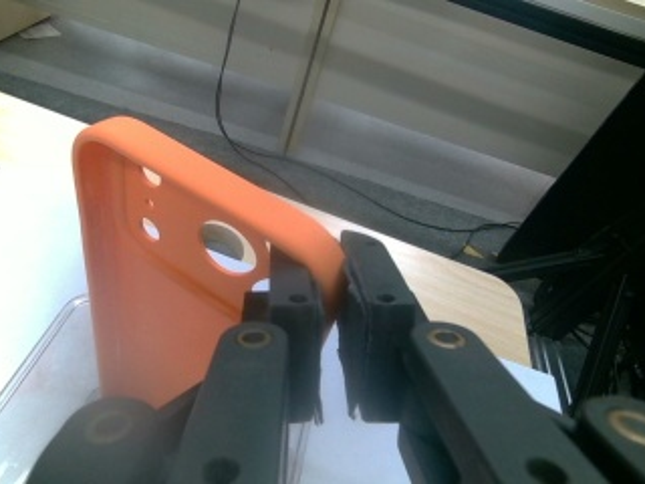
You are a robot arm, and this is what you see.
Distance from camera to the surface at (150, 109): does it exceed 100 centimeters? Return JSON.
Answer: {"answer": true}
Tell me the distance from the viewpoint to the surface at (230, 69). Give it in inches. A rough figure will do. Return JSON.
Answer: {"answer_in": 54}
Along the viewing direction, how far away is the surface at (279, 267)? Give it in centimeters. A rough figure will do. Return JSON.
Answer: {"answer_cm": 9}
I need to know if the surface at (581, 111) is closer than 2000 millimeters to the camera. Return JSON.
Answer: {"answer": true}
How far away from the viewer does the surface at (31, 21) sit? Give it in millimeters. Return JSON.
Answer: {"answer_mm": 1691}
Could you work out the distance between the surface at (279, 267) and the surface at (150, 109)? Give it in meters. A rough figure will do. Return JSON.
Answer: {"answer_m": 1.70}
